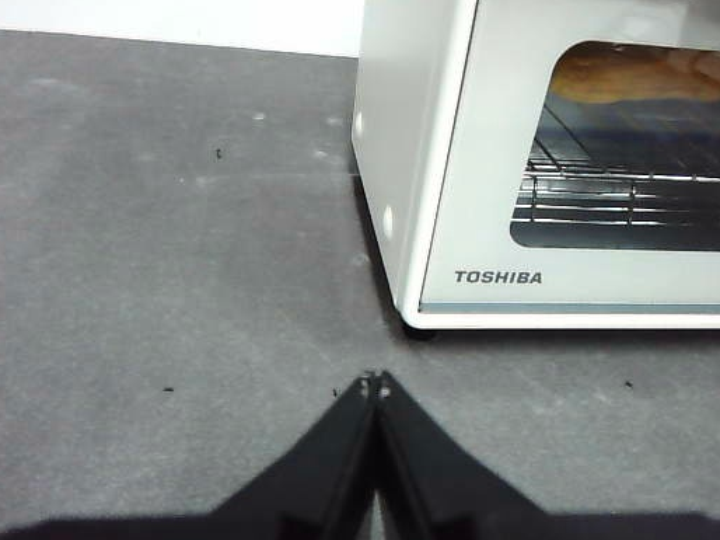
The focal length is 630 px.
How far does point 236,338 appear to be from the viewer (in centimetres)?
30.6

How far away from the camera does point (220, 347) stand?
0.300 m

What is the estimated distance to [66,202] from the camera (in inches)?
15.40

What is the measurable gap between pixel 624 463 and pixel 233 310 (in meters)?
0.193

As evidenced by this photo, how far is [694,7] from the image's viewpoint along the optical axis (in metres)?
0.216

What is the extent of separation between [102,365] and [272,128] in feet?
0.945

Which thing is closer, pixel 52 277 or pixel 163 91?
pixel 52 277

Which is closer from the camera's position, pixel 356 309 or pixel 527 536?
pixel 527 536

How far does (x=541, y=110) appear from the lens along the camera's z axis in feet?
0.769

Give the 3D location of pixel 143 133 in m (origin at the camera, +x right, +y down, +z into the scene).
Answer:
(-0.163, -0.103, 0.484)

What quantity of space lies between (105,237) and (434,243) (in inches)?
7.94

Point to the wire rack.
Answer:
(659,187)

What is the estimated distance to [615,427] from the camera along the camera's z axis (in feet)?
0.932

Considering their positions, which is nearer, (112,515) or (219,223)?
(112,515)

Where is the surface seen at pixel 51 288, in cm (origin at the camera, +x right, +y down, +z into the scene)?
(-15.4, 0.9, 32.2)

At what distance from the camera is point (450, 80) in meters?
0.224

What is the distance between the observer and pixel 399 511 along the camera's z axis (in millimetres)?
94
